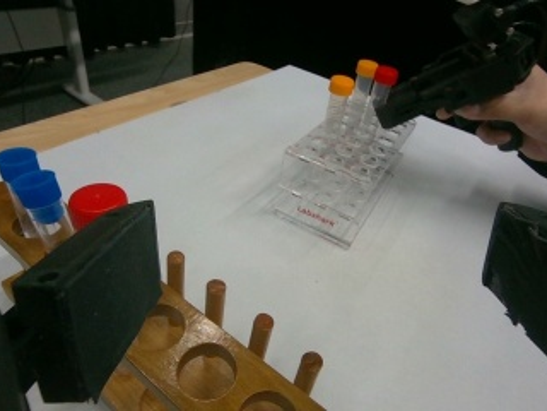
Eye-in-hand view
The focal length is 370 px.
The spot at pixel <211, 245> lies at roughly 315 millimeters from the camera.
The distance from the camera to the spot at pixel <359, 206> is 332 millimeters.
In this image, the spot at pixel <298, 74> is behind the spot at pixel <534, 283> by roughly 598 millimeters.
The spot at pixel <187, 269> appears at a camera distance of 292 millimeters.
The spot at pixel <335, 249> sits 331 millimeters from the camera.
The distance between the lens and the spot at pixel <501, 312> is 296 millimeters.
